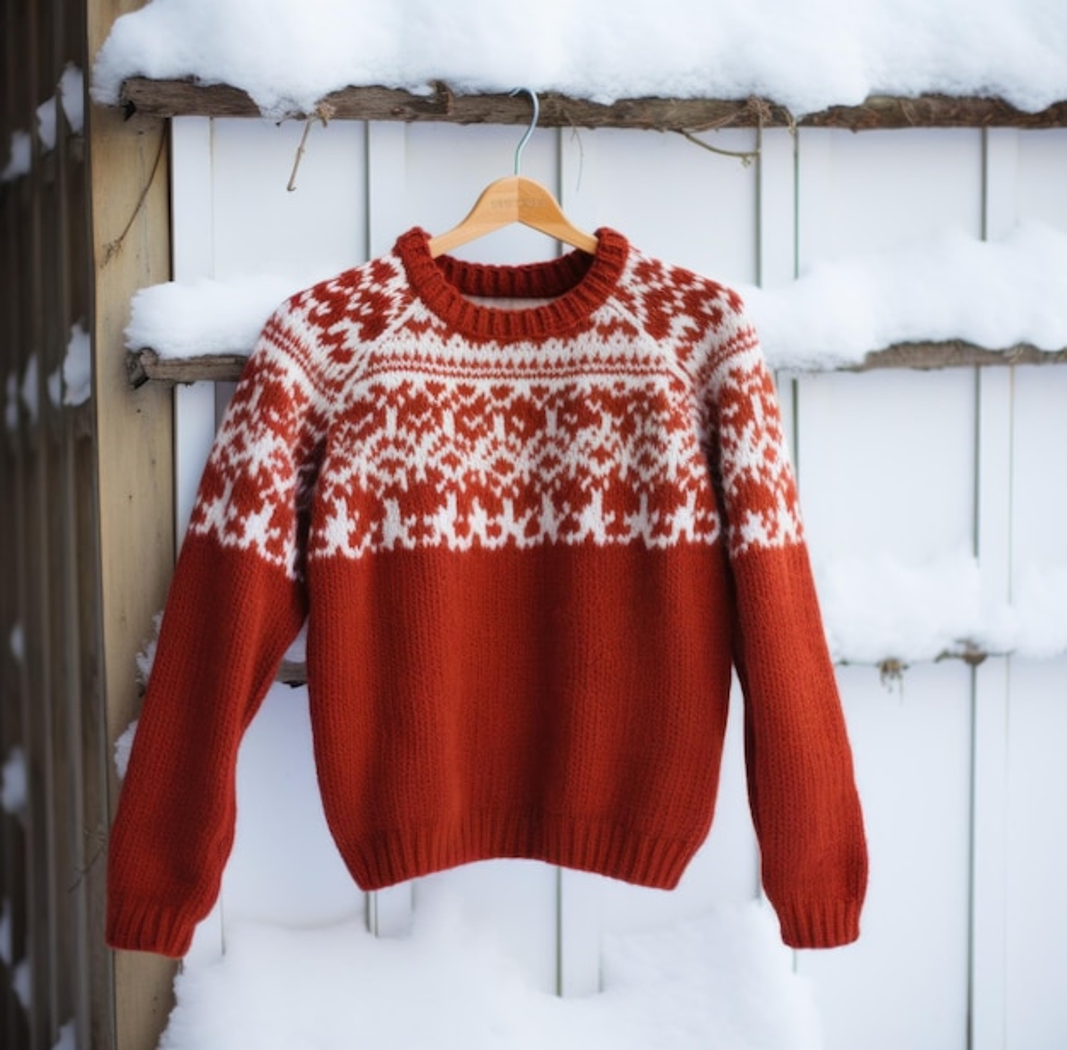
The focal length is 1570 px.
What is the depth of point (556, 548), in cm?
187.5
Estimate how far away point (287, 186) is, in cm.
198.5
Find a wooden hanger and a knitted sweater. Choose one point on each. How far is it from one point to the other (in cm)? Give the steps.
Wooden hanger: at (515, 208), depth ≈ 187.0 cm
Knitted sweater: at (501, 592), depth ≈ 188.3 cm
Difference across the image ≈ 45.8 cm
Depth difference = 188.3 - 187.0 = 1.3 cm
Straight-line distance = √(difference across the image² + depth difference²) = √(45.8² + 1.3²) = 45.8 cm
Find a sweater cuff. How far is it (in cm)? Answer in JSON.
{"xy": [150, 929], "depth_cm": 178.0}
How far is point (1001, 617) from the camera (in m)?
2.123
